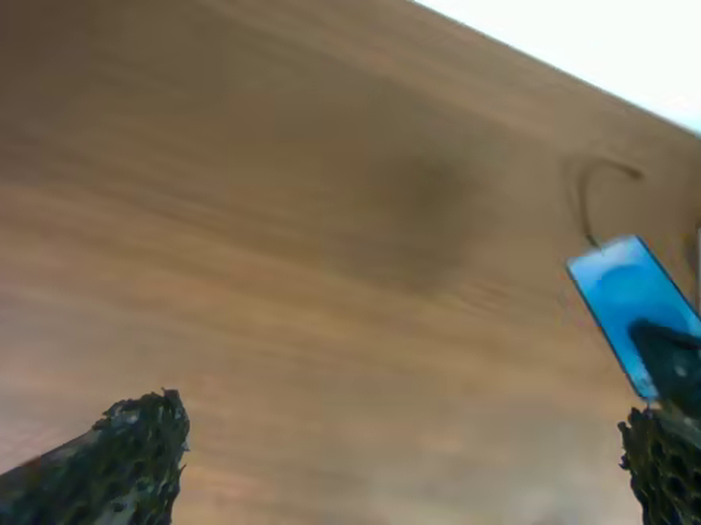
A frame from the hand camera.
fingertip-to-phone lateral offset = right: 18.7 centimetres
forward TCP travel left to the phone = 29.0 centimetres
